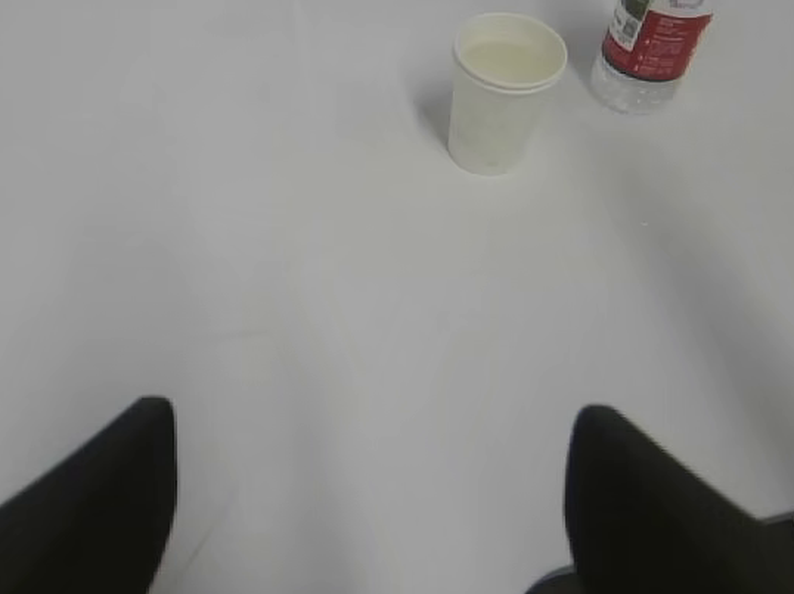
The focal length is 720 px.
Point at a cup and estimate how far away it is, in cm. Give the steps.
Location: (508, 53)
Endpoints: (456, 163), (527, 17)
Size in the image = sqrt((527 - 456)^2 + (163 - 17)^2) = 162 px
Actual size ≈ 10.7 cm
Depth = focal length * actual size / size in the image = 720 * 10.7 / 162 = 47.6 cm
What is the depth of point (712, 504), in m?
0.088
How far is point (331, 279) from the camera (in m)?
0.451
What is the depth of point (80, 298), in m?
0.437
